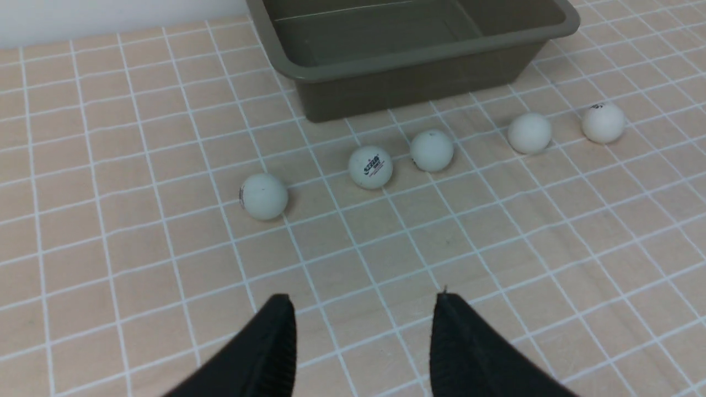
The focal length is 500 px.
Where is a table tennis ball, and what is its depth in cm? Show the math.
Location: (371, 160)
Edges: (348, 167), (392, 167)
Size in pixels = 392 - 348 = 44 px
Actual size ≈ 3.8 cm
Distance from the camera = focal length × actual size / size in pixels = 500 × 3.8 / 44 = 43.2 cm
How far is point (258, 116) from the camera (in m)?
0.50
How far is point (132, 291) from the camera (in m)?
0.39
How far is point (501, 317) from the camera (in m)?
0.40
